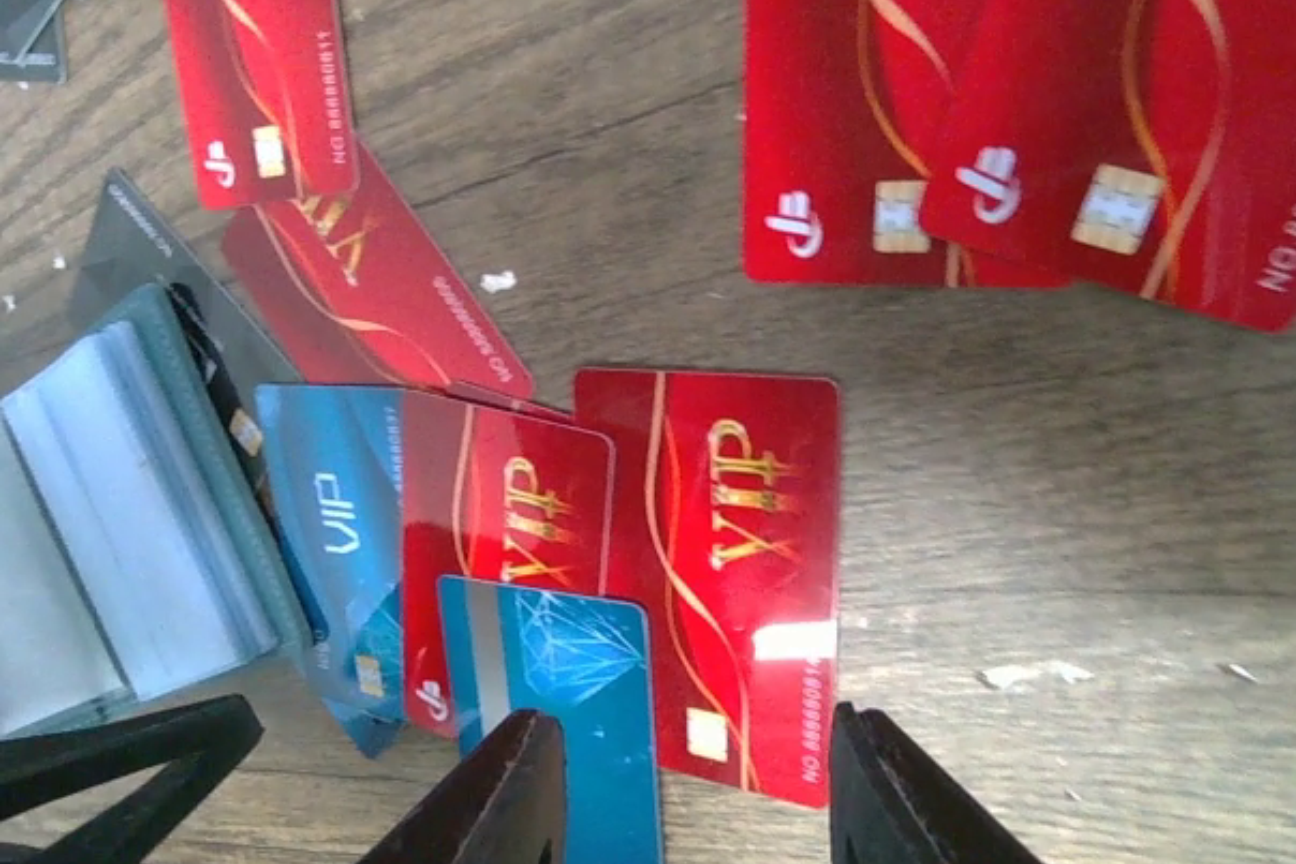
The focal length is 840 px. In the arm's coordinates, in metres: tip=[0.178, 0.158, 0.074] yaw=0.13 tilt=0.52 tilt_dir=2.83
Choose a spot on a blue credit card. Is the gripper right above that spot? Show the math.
Blue credit card: at (561, 652)
Where the gripper would land: (857, 581)
Offset right in the picture ≈ -0.065 m
Offset up in the picture ≈ -0.027 m
Picture right, in the arm's axes = (cos(yaw), sin(yaw)) = (cos(0.13), sin(0.13)) = (0.992, 0.130)
Picture up, in the arm's axes = (-sin(yaw), cos(yaw)) = (-0.130, 0.992)
Move = offset right × picture right + offset up × picture up = -0.065 × (0.992, 0.130) + (-0.027) × (-0.130, 0.992) = (-0.061, -0.035) m
Goal = tip + move = (0.178, 0.158) + (-0.061, -0.035) = (0.117, 0.123) m
Length of the move = √((-0.061)² + (-0.035)²) = 0.070 m
Lined up (within 0.02 m)? 0.070 ≥ 0.02, so no
